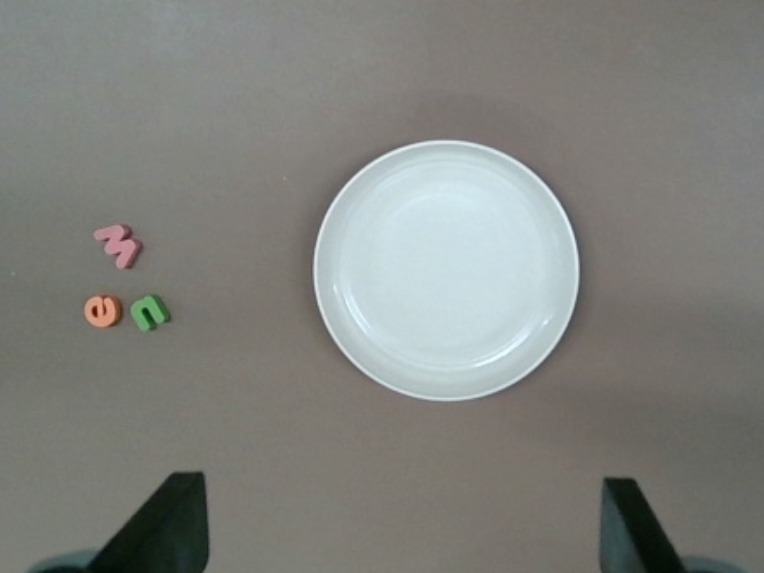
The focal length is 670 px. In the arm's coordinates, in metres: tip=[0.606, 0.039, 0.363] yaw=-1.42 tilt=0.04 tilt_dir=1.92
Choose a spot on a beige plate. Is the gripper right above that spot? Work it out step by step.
Beige plate: at (447, 270)
Going straight down, the gripper lands at: (455, 267)
Offset right in the picture ≈ -0.007 m
Offset up in the picture ≈ -0.002 m
Picture right, in the arm's axes = (cos(yaw), sin(yaw)) = (cos(-1.42), sin(-1.42)) = (0.150, -0.989)
Picture up, in the arm's axes = (-sin(yaw), cos(yaw)) = (0.989, 0.150)
Move = offset right * picture right + offset up * picture up = -0.007 * (0.150, -0.989) + (-0.002) * (0.989, 0.150) = (-0.003, 0.007) m
Goal = tip + move = (0.606, 0.039) + (-0.003, 0.007) = (0.603, 0.046) m
Length of the move = sqrt((-0.003)^2 + 0.007^2) = 0.008 m
Lined up (within 0.02 m)? 0.008 < 0.02, so yes
